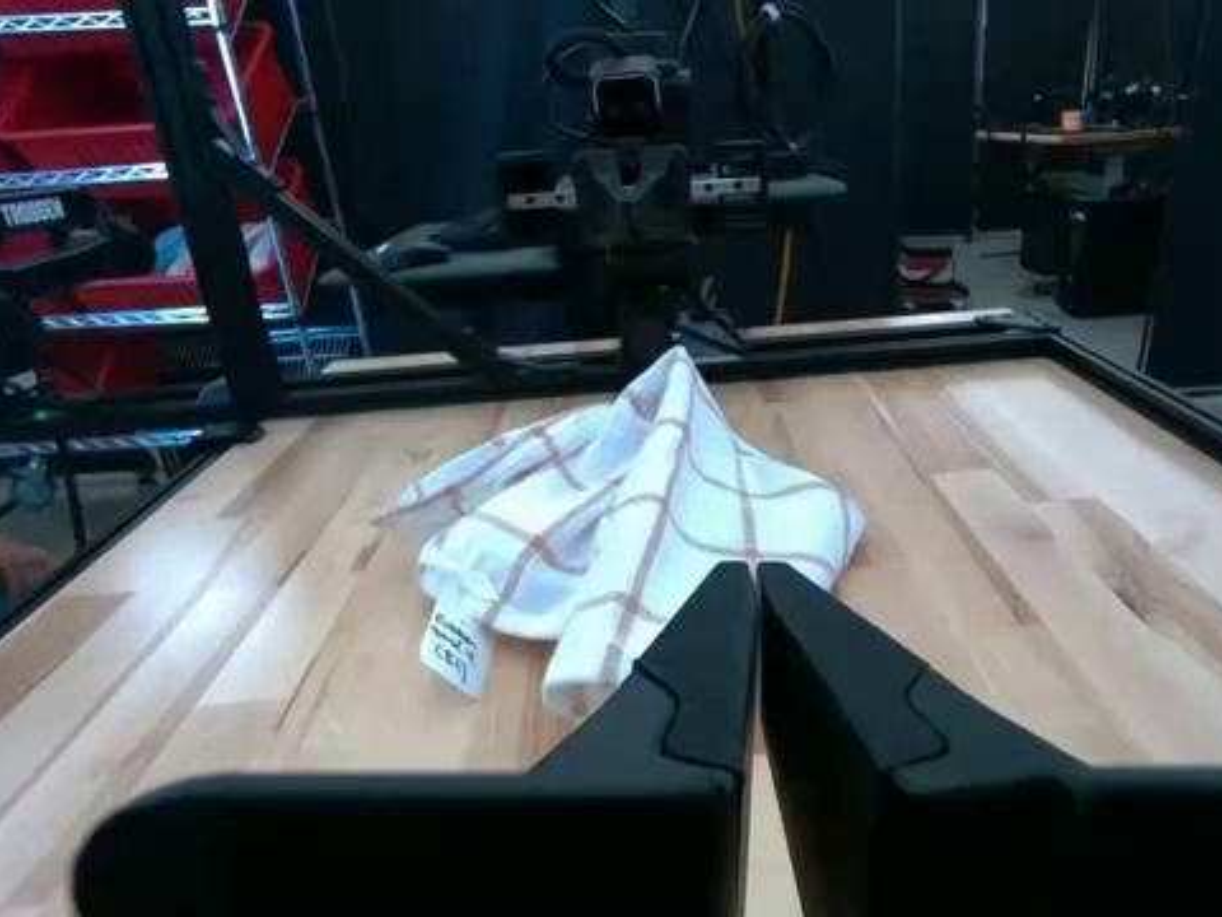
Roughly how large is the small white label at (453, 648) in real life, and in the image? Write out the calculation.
True size ≈ 3.5 cm
Endpoints: (423, 632), (488, 667)
Size in the image = √((488 − 423)² + (667 − 632)²) = 74 px
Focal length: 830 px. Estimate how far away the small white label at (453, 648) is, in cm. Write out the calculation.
Depth = focal length × true size / size in the image = 830 × 3.5 / 74 = 39.3 cm
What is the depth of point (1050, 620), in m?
0.391
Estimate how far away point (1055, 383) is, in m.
0.690
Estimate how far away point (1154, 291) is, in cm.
267.6
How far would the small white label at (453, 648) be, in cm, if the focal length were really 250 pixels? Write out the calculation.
Depth = focal length × true size / size in the image = 250 × 3.5 / 74 = 11.8 cm
